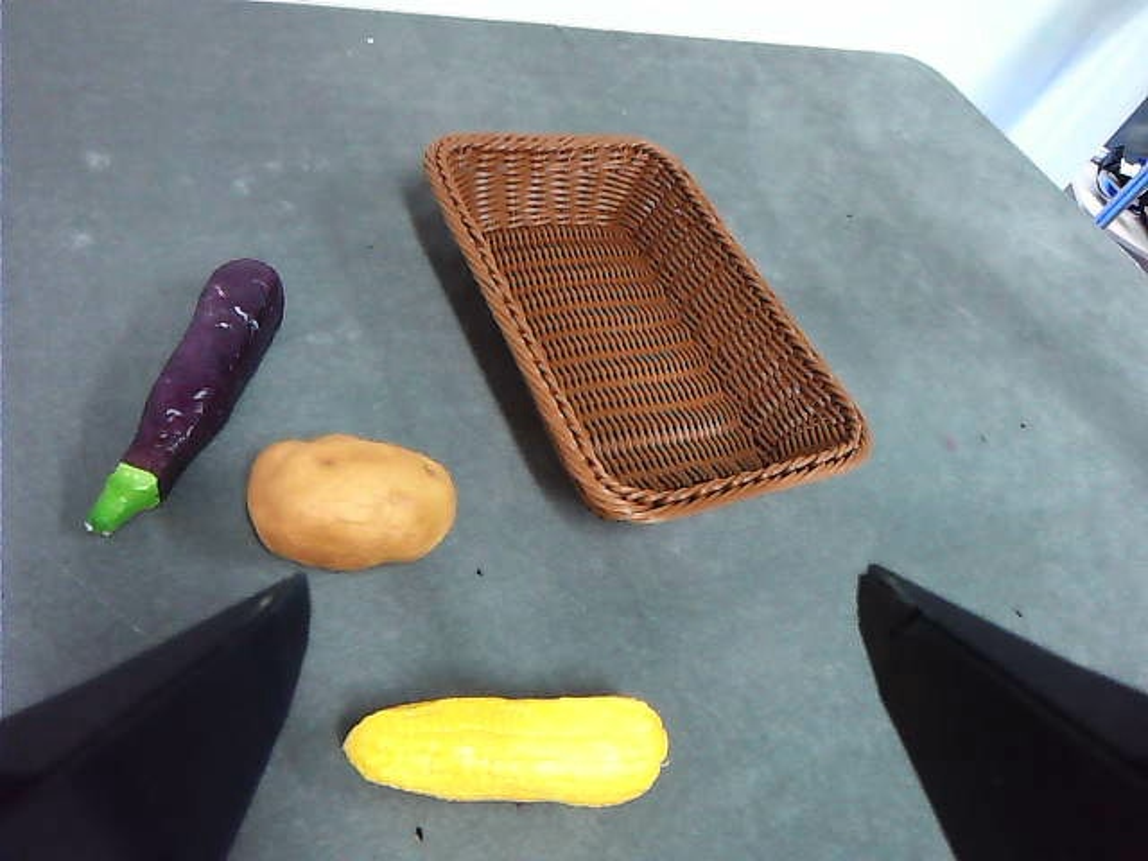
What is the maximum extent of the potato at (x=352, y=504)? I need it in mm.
92mm.
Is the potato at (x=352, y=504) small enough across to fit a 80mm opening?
Yes.
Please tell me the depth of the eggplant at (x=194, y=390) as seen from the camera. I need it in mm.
384mm.
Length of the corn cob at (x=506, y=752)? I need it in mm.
136mm.
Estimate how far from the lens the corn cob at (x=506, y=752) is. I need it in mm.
325mm.
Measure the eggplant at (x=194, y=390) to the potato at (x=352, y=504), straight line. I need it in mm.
101mm.
